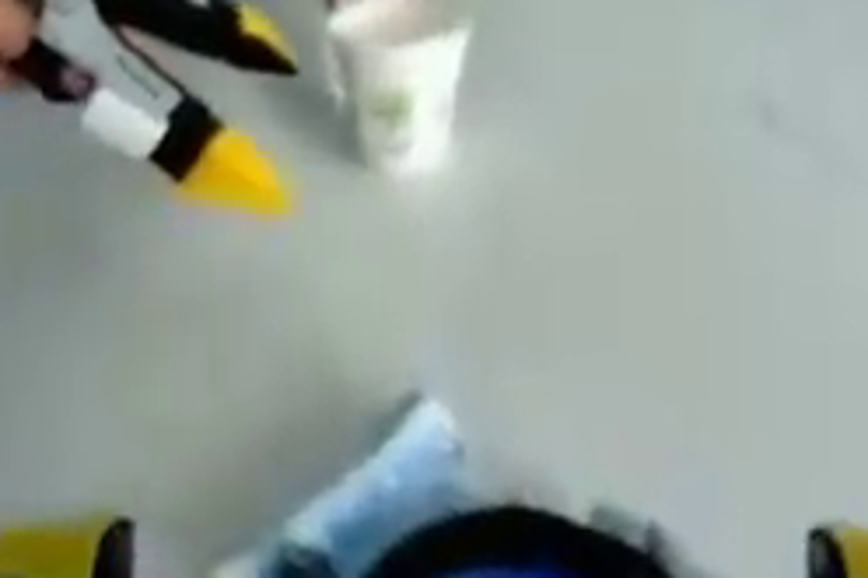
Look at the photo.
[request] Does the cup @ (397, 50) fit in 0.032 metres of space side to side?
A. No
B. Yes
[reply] A
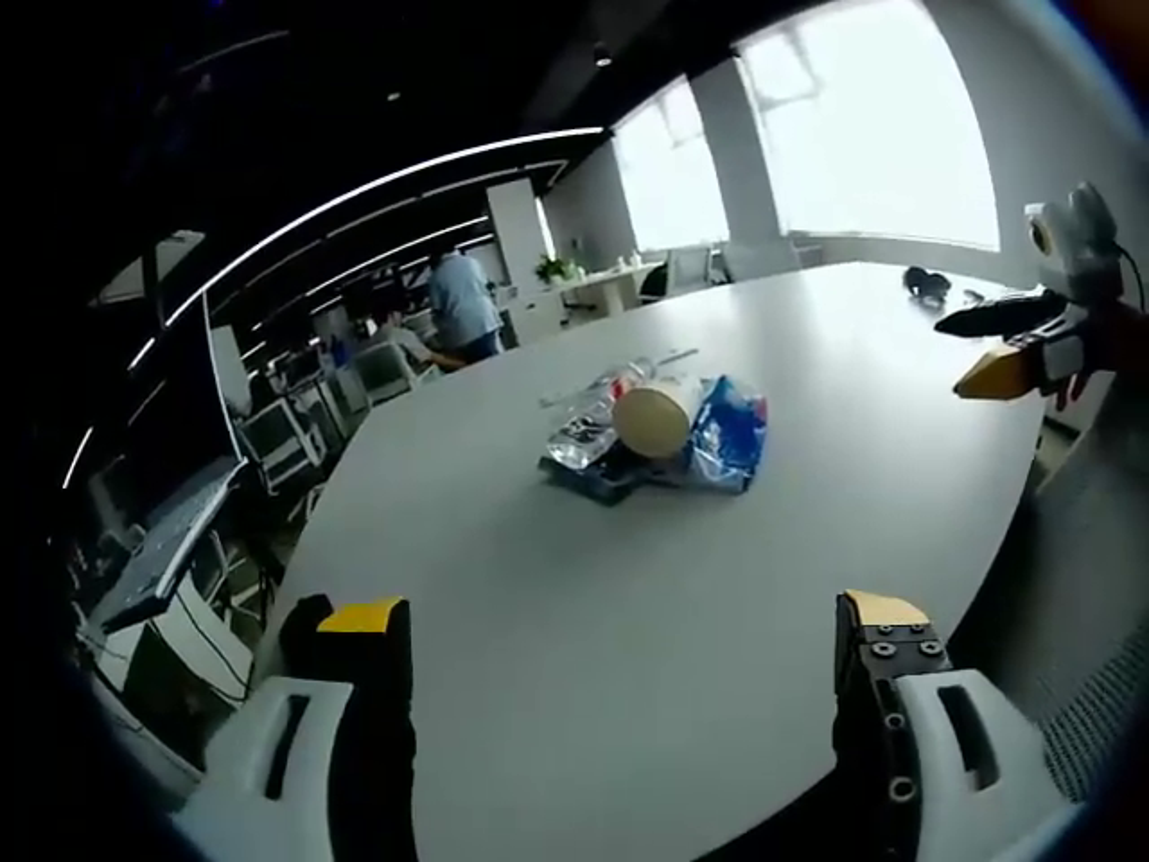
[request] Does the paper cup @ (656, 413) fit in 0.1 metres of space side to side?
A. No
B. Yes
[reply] B
